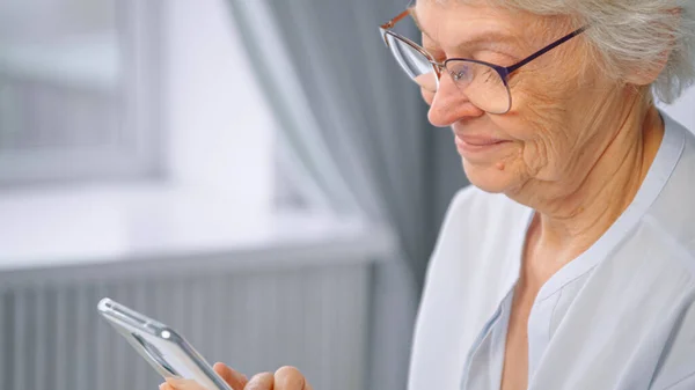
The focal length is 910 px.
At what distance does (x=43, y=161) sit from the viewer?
2979 millimetres

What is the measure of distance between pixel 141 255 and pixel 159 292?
0.47 feet

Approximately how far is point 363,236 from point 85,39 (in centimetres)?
118

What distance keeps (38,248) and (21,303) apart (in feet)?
0.48

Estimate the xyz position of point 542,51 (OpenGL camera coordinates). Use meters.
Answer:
(0.22, 0.16, -1.04)

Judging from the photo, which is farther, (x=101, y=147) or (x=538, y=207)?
(x=101, y=147)

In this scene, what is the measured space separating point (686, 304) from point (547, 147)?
238 millimetres

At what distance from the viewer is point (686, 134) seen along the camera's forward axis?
1135mm

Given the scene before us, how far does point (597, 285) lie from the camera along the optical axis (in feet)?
3.62

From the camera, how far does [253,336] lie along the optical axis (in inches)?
102

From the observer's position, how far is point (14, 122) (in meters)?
2.95

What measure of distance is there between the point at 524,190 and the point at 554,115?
0.37 ft

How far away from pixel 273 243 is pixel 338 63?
1.75 ft

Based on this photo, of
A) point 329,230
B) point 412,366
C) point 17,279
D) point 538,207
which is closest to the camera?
point 538,207

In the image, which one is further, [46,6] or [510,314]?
[46,6]

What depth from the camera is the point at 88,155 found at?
3.05 m

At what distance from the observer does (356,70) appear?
8.43 feet

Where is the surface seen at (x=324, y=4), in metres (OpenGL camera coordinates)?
(-0.06, 0.53, -2.52)

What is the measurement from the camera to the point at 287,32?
8.16ft

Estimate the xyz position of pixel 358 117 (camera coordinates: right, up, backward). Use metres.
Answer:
(0.03, 0.22, -2.57)

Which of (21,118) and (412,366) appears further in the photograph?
(21,118)

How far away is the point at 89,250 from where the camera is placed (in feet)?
7.73

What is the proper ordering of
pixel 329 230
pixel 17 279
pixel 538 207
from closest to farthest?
pixel 538 207 < pixel 17 279 < pixel 329 230
